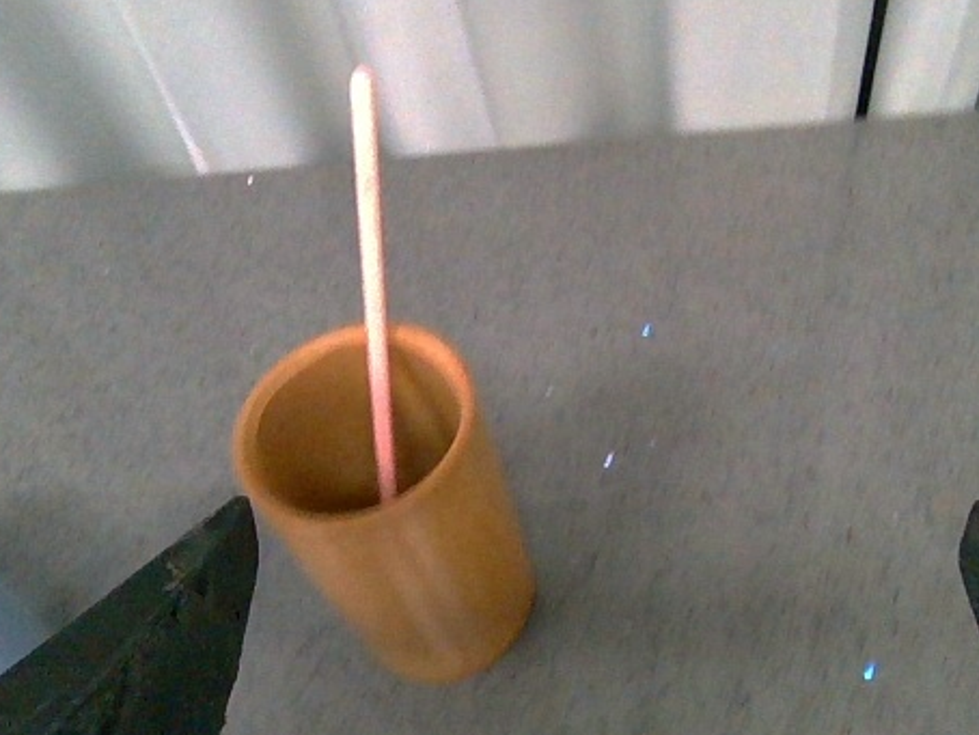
> The gripper must shift which way to line up with the stick @ (363, 87), left or right?
The answer is left.
> How far must I translate sideways so my jaws align with the cup @ (425, 572)? No need to be exact.
Maybe 39 mm to the left.
> Looking down the gripper's axis, how far ahead of the tips is the stick @ (363, 87)? No need to be exact.
About 194 mm.
> In the hand cam, gripper up or down to aim squarely at the cup @ (425, 572)?
Camera frame says down.
> how far till the fingertips are even with the cup @ (425, 572)
No need to be exact.
About 124 mm.
